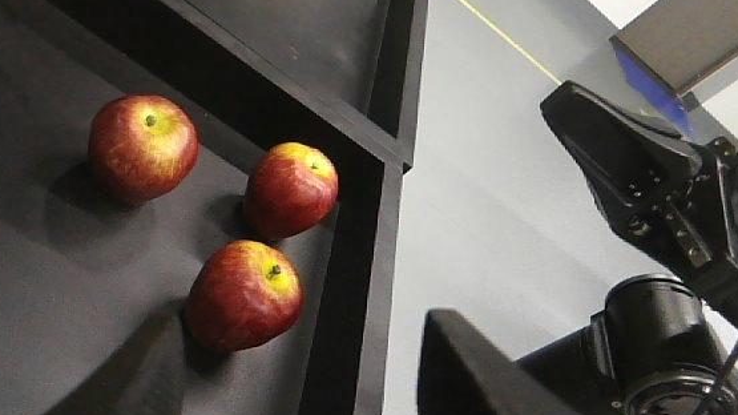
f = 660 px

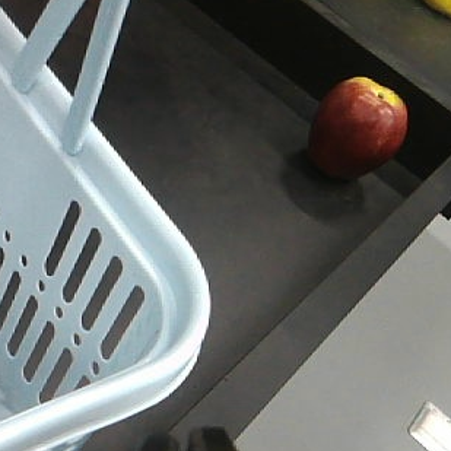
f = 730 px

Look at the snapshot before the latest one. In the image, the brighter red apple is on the left.
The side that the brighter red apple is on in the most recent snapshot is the right.
